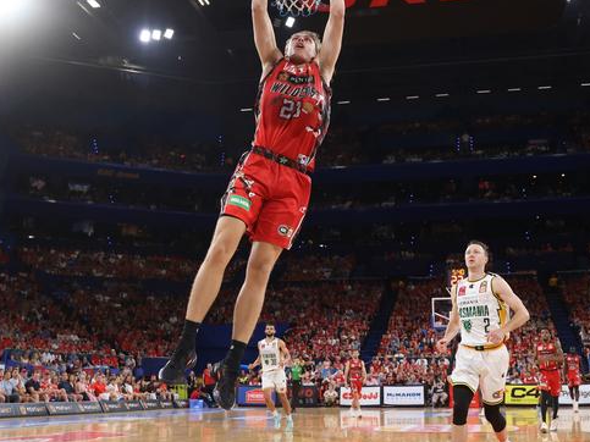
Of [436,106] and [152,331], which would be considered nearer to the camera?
[152,331]

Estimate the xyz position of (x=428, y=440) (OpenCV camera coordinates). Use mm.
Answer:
(2314, 3816, 12727)

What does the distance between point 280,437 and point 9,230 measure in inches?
1140

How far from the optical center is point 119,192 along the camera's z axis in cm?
4185

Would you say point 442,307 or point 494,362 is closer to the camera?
point 494,362

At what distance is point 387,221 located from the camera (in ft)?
140

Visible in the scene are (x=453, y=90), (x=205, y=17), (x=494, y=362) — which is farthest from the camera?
(x=453, y=90)

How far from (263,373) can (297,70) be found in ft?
41.1

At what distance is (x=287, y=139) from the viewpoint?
528 cm

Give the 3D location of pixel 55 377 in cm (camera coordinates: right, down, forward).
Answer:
(-763, 500, 2278)

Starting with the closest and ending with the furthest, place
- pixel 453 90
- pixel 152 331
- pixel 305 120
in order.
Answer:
pixel 305 120, pixel 152 331, pixel 453 90

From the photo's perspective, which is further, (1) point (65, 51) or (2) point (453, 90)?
(2) point (453, 90)

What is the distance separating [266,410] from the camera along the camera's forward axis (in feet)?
83.7

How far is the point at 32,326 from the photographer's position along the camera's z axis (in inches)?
1178

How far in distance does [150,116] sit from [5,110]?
28.8 ft

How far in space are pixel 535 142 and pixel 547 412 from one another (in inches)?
1142

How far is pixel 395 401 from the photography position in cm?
2795

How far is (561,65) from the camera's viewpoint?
3871 centimetres

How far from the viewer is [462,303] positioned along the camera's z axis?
833cm

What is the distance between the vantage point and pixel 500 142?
41.4 meters

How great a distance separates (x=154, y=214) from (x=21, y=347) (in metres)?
15.6

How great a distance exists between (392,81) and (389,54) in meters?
4.34

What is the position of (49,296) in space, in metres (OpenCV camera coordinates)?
(-12.13, 3.71, 35.17)
